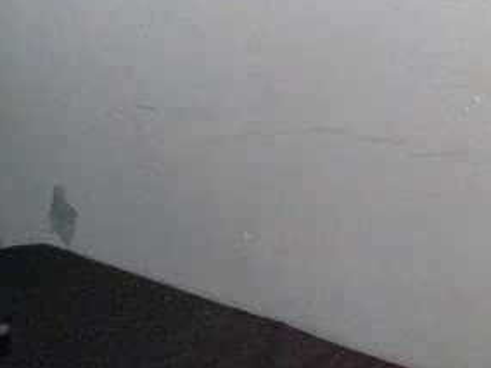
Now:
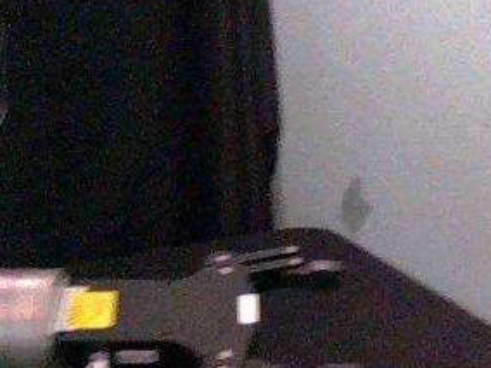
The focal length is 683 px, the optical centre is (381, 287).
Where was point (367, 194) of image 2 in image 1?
[72, 200]
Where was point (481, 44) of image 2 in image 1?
[138, 35]
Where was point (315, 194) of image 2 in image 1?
[23, 210]
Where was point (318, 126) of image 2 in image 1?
[10, 141]
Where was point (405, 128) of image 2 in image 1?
[90, 127]
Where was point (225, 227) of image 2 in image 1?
out of view
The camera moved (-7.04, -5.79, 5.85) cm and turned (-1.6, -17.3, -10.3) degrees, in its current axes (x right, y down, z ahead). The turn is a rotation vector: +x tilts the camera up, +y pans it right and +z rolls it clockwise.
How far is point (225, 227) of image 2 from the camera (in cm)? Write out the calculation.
Same point in image 1: out of view, so can't triangulate
Depth by eye ≈ 97.2 cm
